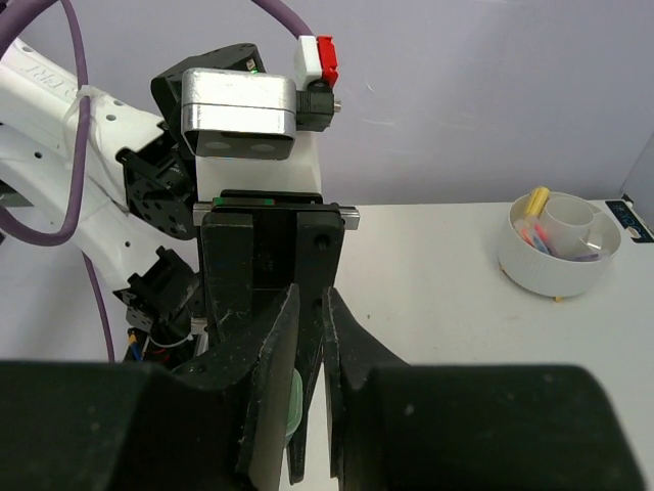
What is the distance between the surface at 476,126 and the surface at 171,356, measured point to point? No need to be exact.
61 cm

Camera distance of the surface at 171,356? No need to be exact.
54 cm

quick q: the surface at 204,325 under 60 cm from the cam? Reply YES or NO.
YES

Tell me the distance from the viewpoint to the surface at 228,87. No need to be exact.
14 cm

